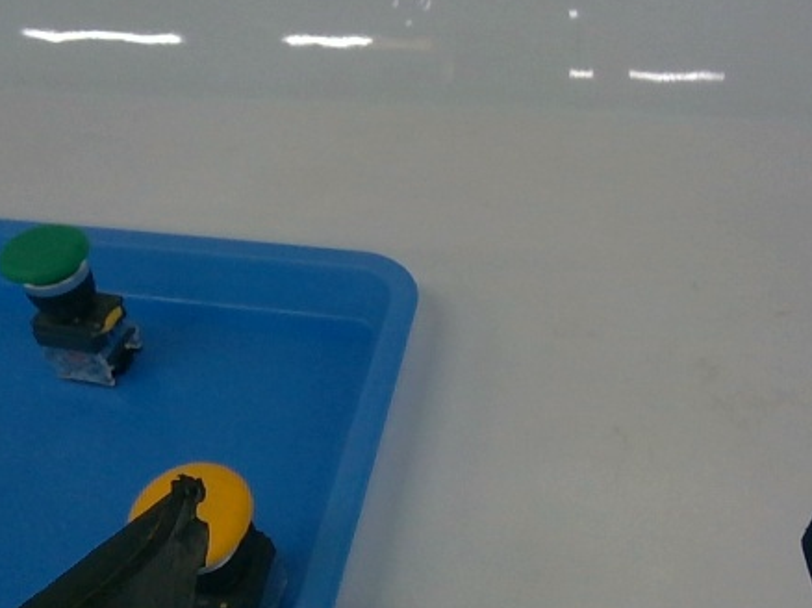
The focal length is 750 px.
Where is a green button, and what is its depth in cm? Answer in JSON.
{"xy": [49, 253], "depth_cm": 32.4}
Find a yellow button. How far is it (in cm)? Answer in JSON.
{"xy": [227, 508], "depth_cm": 23.7}
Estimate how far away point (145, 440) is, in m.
0.347
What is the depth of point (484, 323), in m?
0.400
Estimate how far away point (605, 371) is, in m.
0.376
